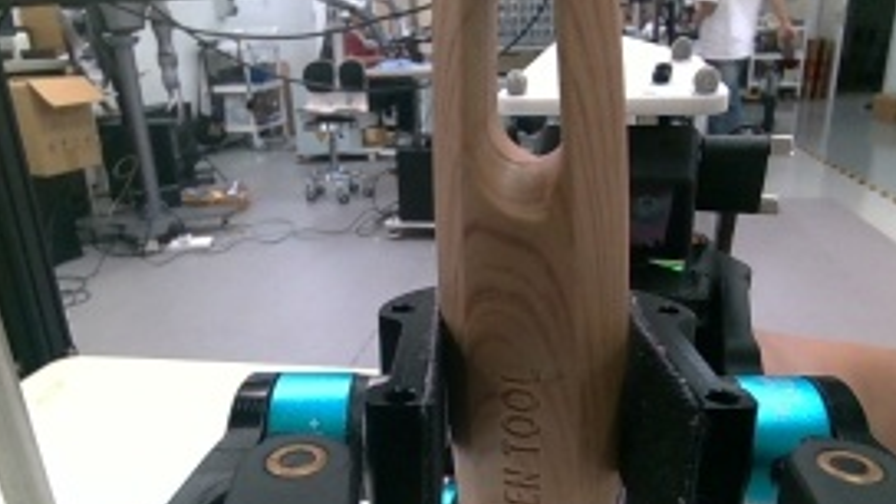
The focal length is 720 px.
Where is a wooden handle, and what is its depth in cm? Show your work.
Pixel: (532, 209)
Edge pixels: (443, 306), (624, 306)
Apparent size = 624 - 443 = 181 px
True size ≈ 2.3 cm
Distance = focal length × true size / apparent size = 720 × 2.3 / 181 = 9.1 cm
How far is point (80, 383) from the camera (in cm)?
60.7
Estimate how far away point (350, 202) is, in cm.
386.2
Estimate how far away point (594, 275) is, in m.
0.09
